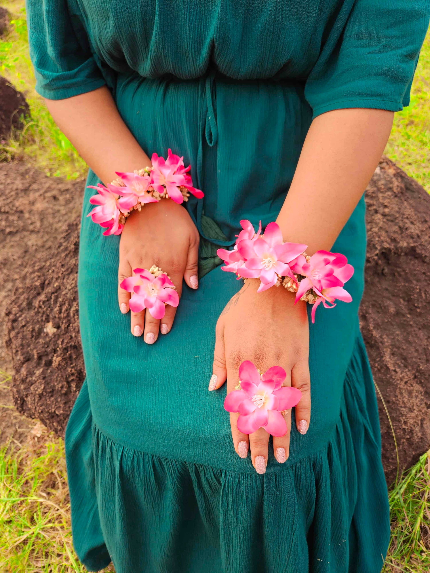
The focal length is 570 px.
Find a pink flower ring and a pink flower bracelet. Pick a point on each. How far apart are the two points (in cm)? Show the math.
Pink flower ring: pixel (261, 400), depth ≈ 49.8 cm
Pink flower bracelet: pixel (288, 266), depth ≈ 50.4 cm
Difference across the image ≈ 11.9 cm
Depth difference = 50.4 - 49.8 = 0.6 cm
Straight-line distance = √(difference across the image² + depth difference²) = √(11.9² + 0.6²) = 11.9 cm
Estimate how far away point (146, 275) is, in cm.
56.3
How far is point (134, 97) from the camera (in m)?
0.636
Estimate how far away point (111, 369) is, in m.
0.574
